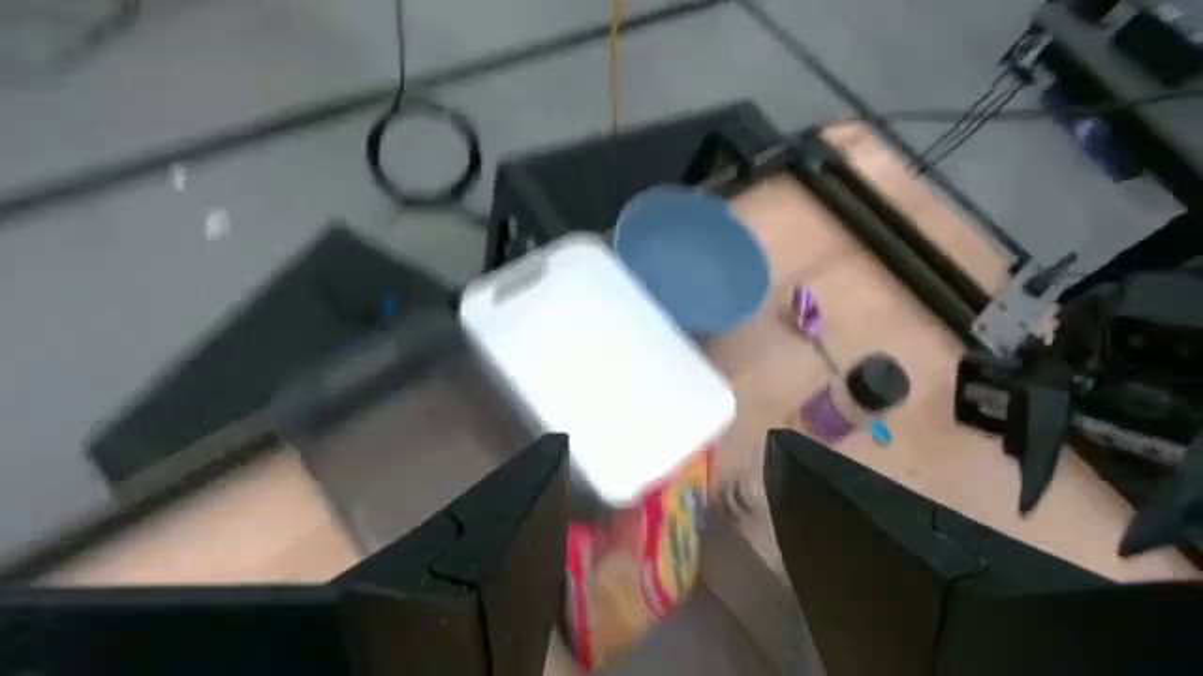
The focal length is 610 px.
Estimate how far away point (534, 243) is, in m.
1.008
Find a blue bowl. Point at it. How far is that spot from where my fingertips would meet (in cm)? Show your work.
Where the fingertips would meet: at (662, 451), depth ≈ 11.0 cm
Blue bowl: at (687, 246), depth ≈ 60.0 cm
Forward = object depth - fingertip depth = 60.0 - 11.0 = 49.0 cm
Right of the fingertips ≈ 6.9 cm
Down from the fingertips ≈ -11.5 cm
Distance = sqrt(forward^2 + right^2 + down^2) = sqrt(49.0^2 + 6.9^2 + (-11.5)^2) = 50.8 cm
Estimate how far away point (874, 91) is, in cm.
246.0
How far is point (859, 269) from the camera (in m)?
0.698
